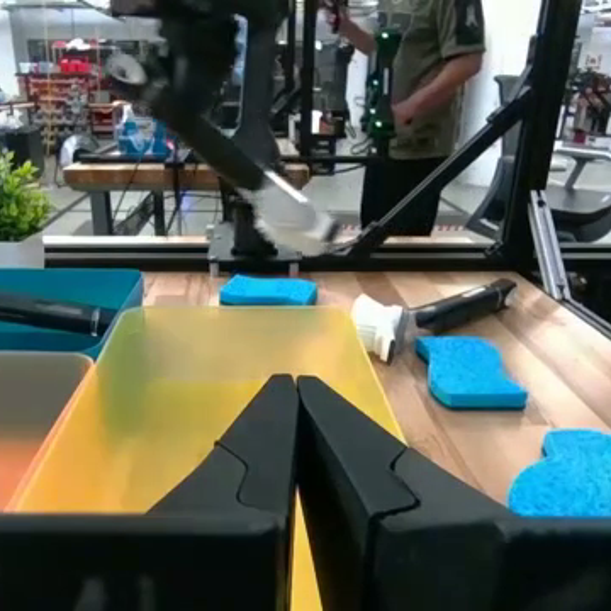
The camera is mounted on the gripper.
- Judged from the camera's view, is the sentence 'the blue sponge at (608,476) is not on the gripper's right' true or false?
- false
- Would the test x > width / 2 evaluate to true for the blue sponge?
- yes
